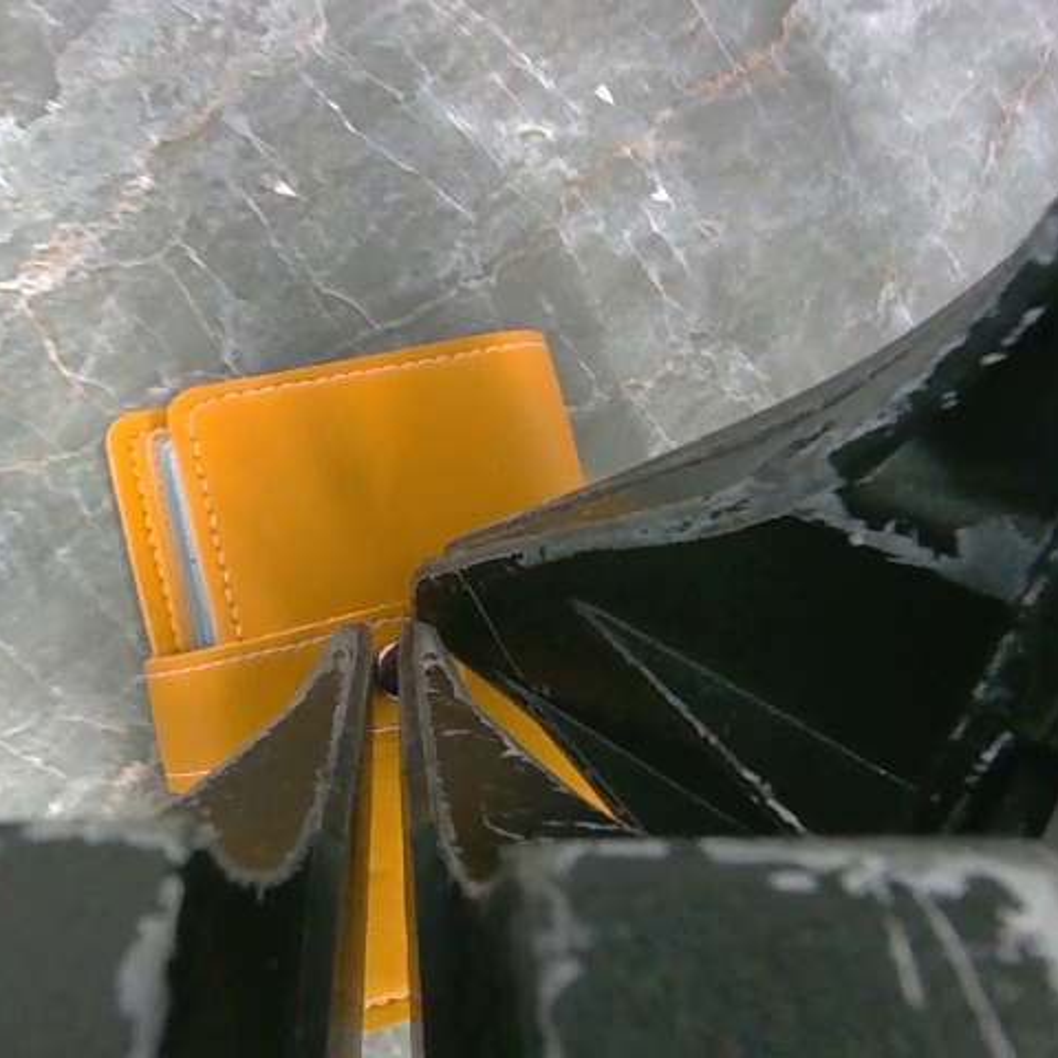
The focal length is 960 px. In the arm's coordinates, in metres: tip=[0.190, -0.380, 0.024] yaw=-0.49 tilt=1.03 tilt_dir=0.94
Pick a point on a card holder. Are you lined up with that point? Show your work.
Card holder: pixel (303, 479)
Spot straight below the gripper: (359, 652)
Error right in the image ≈ -0.012 m
Error up in the image ≈ 0.027 m
Image right, in the arm's axes = (cos(yaw), sin(yaw)) = (cos(-0.49), sin(-0.49)) = (0.882, -0.471)
Image up, in the arm's axes = (-sin(yaw), cos(yaw)) = (0.471, 0.882)
Move = error right × image right + error up × image up = -0.012 × (0.882, -0.471) + 0.027 × (0.471, 0.882) = (0.002, 0.029) m
Target = tip + move = (0.190, -0.380) + (0.002, 0.029) = (0.192, -0.351) m
Distance to move = √(0.002² + 0.029²) = 0.029 m
Lined up (within 0.02 m)? 0.029 ≥ 0.02, so no
